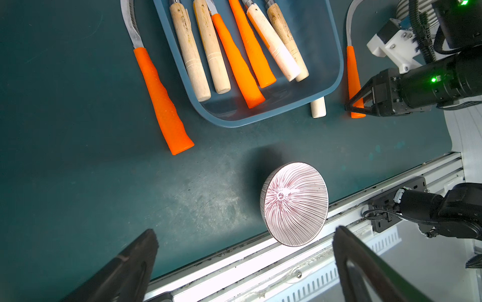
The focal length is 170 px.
Q1. In a coordinate system for this image where y increases upward, would the orange-handled sickle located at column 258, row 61 get a higher y value than the orange handle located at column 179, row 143?
A1. yes

Q2. Moving the center of a region of interest from the orange handle over to the orange-handled sickle, is the horizontal move to the right or left?
A2. right

Q3. Viewing this photo on a small screen that starts at the top and scrolls down, which of the orange handle or the orange-handled sickle comes into view first?
A3. the orange-handled sickle

Q4. One person says the orange handle is left of the orange-handled sickle in the camera view; another says right. Which word did the mistaken person use: right or left?
A4. right

